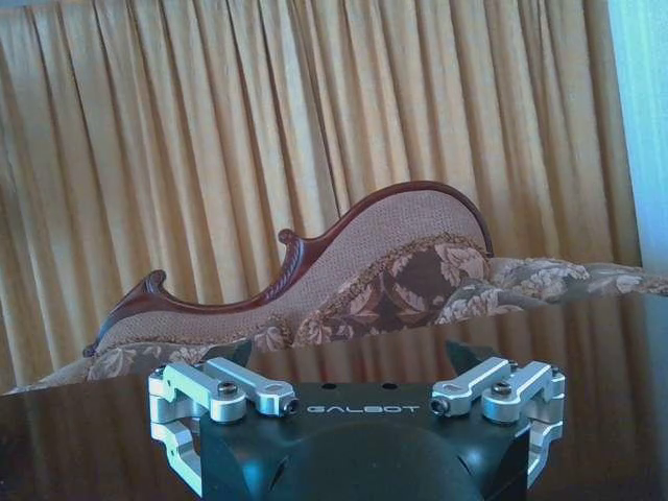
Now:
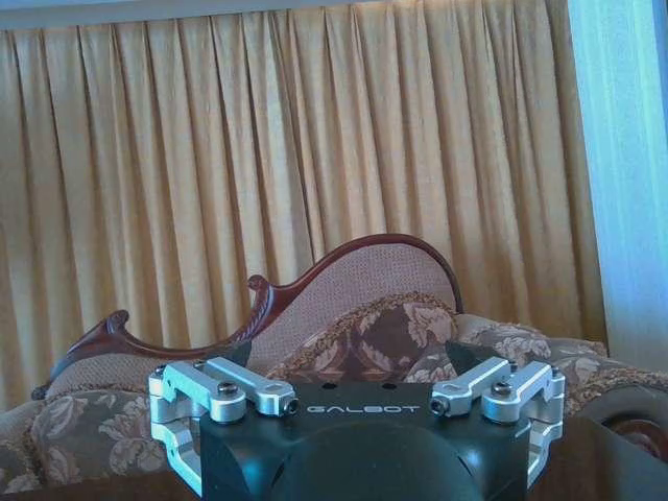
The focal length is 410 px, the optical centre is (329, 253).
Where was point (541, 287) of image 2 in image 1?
[571, 233]
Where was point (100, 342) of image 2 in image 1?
[140, 302]
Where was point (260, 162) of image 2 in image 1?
[281, 121]
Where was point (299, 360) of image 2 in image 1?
[333, 305]
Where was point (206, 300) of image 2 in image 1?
[236, 261]
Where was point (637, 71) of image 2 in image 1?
out of view
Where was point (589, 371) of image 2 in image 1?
[631, 284]
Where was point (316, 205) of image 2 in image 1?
[339, 161]
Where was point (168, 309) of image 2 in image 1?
[201, 272]
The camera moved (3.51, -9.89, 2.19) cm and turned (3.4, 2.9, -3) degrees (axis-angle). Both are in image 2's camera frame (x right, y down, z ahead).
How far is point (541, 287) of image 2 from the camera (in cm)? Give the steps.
In image 1: (571, 233)
Lens distortion: small
With the camera's turn undone = (571, 233) rotated by (-3.4, -2.9, 3) degrees = (544, 269)
Disparity in y = 269 - 287 = -18 px
Pixels from centre = 269 - 253 = 16 px
Depth = (focal length * move down - pixels from centre * move ahead) / disparity = (410 * (-9.89) - 16 * 2.19) / (-18) = (-4054.9 - 35.04) / (-18) = -4089.94 / (-18) = 227.2 cm
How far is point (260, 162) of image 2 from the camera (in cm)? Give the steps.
In image 1: (281, 121)
Lens distortion: small
With the camera's turn undone = (281, 121) rotated by (-3.4, -2.9, 3) degrees = (267, 144)
Disparity in y = 144 - 162 = -18 px
Pixels from centre = 144 - 253 = -109 px
Depth = (focal length * move down - pixels from centre * move ahead) / disparity = (410 * (-9.89) - (-109) * 2.19) / (-18) = (-4054.9 - (-238.71)) / (-18) = -3816.19 / (-18) = 212.0 cm
